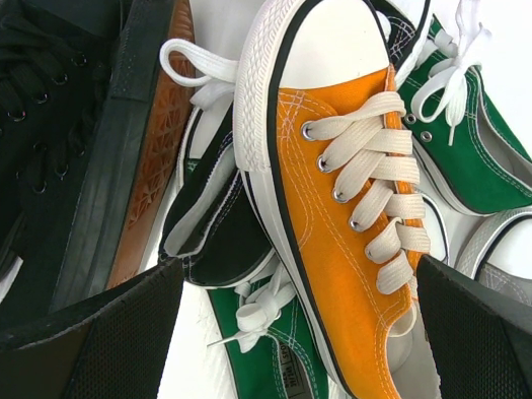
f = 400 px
Q: sideways move needed to align with the black shoe at (42, 48)?
A: 15.1 cm to the left.
Q: In 3D, how far are the fingertips from the green shoe at (478, 164)?
A: Approximately 19.7 cm.
Q: How far from the camera would you say the black shoe at (42, 48) is?
A: Approximately 23.4 cm.
